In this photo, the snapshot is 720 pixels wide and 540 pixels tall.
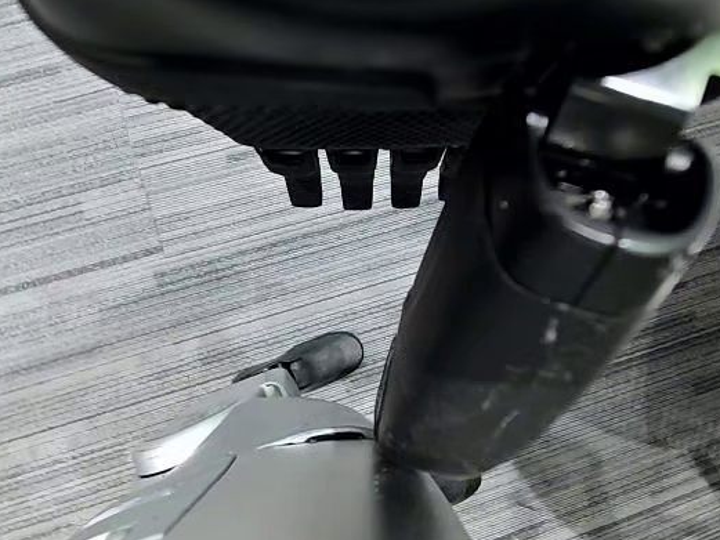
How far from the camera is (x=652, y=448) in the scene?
629 mm

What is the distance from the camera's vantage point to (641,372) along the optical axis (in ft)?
2.082

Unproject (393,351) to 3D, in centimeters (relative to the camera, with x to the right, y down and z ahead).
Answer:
(0.7, 1.8, 9.3)

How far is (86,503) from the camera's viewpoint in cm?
59.1

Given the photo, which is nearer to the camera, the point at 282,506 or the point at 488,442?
the point at 488,442

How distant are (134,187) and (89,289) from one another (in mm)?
157

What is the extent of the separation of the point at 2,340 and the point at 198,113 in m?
0.713

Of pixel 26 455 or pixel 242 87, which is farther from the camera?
pixel 26 455

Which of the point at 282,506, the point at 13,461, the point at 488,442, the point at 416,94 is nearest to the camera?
the point at 416,94

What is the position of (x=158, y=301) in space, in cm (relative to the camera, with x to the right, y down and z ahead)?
(-28.5, 4.6, 61.2)

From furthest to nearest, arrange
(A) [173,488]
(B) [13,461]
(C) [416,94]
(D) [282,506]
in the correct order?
(B) [13,461]
(A) [173,488]
(D) [282,506]
(C) [416,94]

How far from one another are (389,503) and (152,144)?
648 mm

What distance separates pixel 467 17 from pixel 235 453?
0.168 meters

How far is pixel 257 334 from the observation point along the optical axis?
2.012 ft

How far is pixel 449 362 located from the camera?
6.9cm

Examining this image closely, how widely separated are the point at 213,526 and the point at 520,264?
109mm

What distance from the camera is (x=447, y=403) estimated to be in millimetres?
74

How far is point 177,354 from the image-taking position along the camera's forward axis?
60.9 centimetres

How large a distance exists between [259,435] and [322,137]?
0.481 ft

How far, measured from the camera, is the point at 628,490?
0.622 meters

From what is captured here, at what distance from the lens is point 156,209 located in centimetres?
62.0

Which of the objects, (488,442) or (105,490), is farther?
(105,490)

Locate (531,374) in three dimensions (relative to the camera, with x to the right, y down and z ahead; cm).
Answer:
(2.6, 1.6, 6.2)
